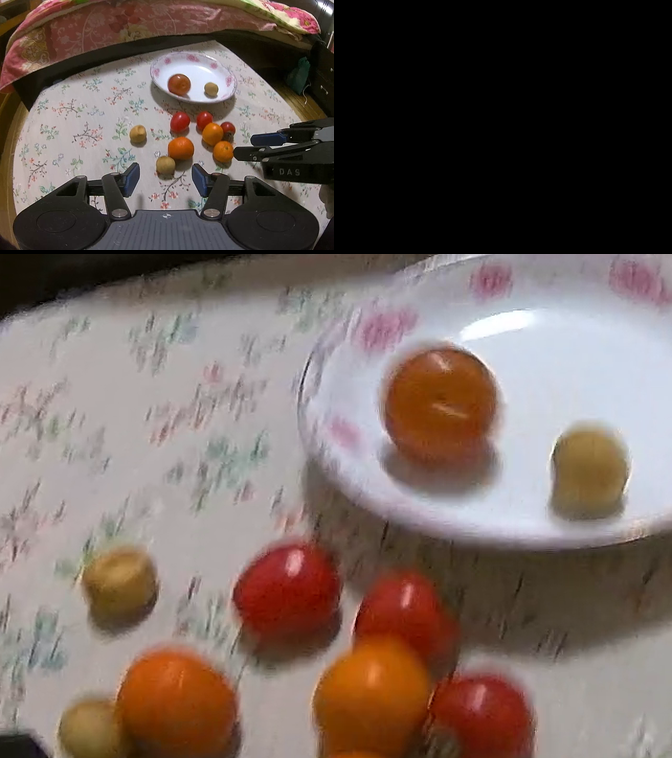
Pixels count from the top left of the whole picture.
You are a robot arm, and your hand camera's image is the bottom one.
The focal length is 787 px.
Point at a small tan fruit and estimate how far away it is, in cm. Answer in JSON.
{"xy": [588, 468], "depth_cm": 24.5}
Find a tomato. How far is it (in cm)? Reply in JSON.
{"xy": [442, 405], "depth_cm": 25.9}
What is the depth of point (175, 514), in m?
0.30
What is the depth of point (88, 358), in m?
0.39
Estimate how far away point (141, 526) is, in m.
0.30
